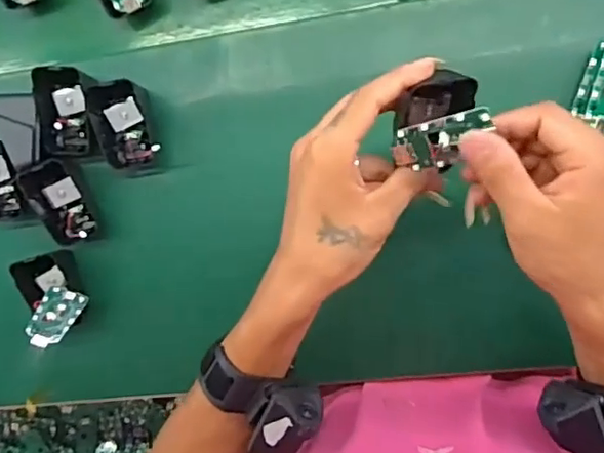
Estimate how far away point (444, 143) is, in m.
0.343
